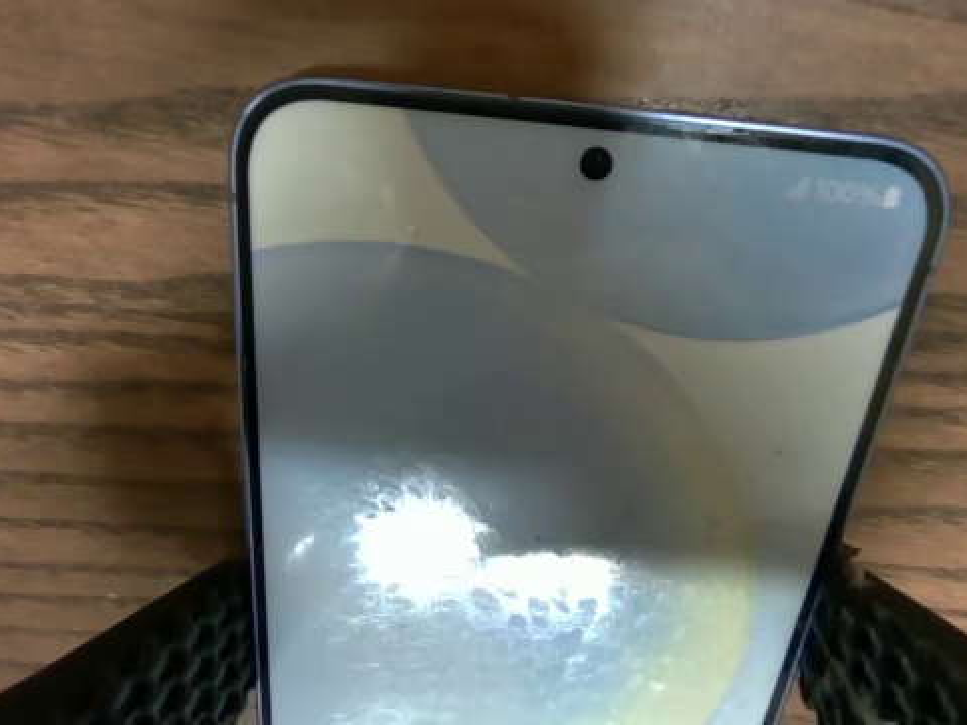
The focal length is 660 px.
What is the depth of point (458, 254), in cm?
7.4
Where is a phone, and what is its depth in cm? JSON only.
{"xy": [577, 299], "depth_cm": 7.6}
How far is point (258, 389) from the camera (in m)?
0.08
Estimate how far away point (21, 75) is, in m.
0.07
